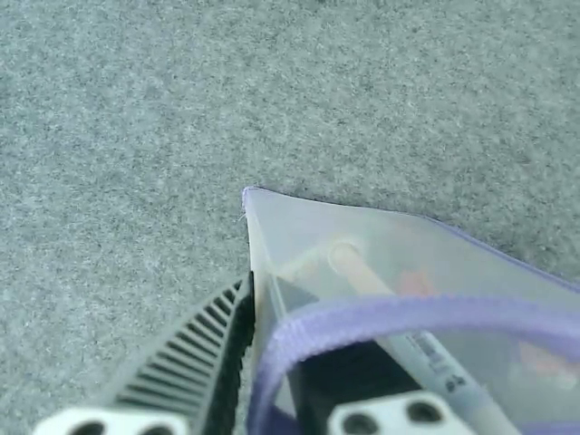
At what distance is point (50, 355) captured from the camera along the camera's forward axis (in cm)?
26.0

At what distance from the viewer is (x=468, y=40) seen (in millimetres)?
323

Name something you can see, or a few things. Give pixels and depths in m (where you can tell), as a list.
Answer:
- pouch [299, 217]: 0.264 m
- purple woven-looking zip band [408, 318]

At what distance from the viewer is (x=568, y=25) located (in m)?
0.33

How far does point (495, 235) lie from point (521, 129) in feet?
0.28

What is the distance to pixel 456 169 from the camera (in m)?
0.30

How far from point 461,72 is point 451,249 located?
0.15m

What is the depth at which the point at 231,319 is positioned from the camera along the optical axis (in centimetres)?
11.2

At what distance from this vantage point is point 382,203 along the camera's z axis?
291 mm

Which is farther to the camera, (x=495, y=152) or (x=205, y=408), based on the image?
(x=495, y=152)

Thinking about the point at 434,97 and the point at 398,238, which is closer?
the point at 398,238

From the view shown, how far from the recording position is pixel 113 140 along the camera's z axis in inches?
11.52

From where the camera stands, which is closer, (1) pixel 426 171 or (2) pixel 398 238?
(2) pixel 398 238

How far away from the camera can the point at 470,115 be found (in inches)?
12.17

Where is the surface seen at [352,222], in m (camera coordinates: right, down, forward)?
(0.041, 0.003, 0.266)

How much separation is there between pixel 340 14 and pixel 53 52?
8.61 inches

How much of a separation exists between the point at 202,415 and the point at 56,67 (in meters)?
0.31

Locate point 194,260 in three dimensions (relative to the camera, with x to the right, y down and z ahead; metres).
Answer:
(-0.064, 0.029, 0.278)
